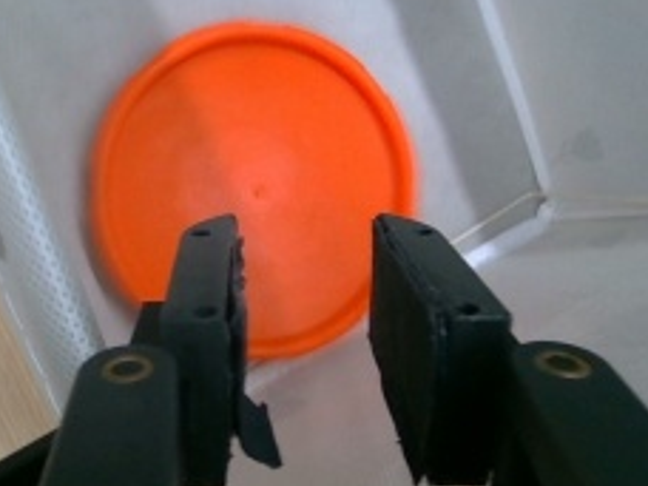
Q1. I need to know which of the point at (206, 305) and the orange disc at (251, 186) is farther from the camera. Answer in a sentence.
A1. For the point at (206, 305) versus the orange disc at (251, 186), the deeper object is the orange disc at (251, 186).

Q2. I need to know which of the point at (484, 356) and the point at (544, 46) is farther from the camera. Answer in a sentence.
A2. For the point at (484, 356) versus the point at (544, 46), the deeper object is the point at (544, 46).

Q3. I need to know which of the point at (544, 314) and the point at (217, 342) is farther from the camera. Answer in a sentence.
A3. For the point at (544, 314) versus the point at (217, 342), the deeper object is the point at (544, 314).

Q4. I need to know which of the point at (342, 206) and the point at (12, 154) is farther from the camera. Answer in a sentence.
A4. For the point at (342, 206) versus the point at (12, 154), the deeper object is the point at (342, 206).

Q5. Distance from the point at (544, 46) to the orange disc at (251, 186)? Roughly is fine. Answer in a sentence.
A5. The real-world distance between the orange disc at (251, 186) and the point at (544, 46) is approximately 173 millimetres.

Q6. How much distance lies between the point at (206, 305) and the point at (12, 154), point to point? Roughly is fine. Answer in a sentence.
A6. The distance separating the point at (206, 305) and the point at (12, 154) is roughly 31 millimetres.

